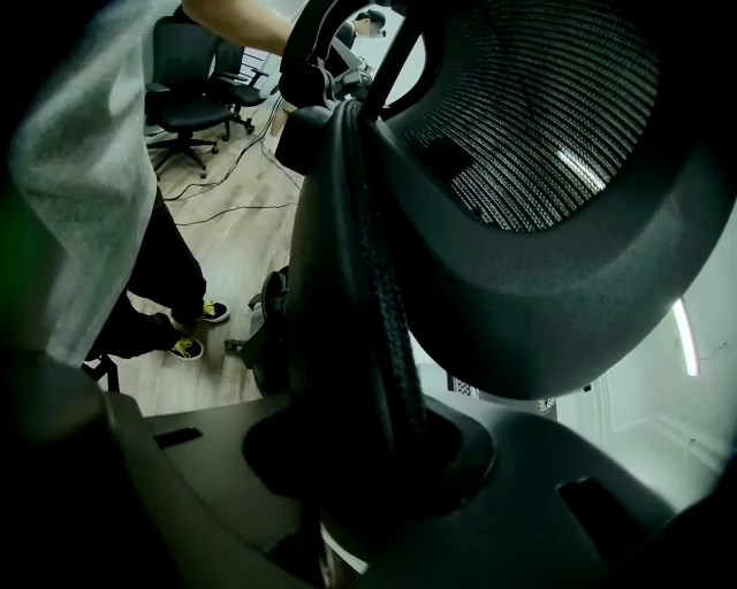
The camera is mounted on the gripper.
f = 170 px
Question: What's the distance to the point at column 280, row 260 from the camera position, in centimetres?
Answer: That's 112.5 cm.

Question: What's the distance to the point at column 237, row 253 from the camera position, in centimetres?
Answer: That's 92.8 cm.

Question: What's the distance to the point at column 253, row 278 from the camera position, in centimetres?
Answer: That's 95.7 cm.

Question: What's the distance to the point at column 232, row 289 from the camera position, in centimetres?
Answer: That's 84.6 cm.

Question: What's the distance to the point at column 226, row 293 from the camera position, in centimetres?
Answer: That's 81.6 cm.

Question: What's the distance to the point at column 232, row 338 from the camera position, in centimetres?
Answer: That's 76.4 cm.

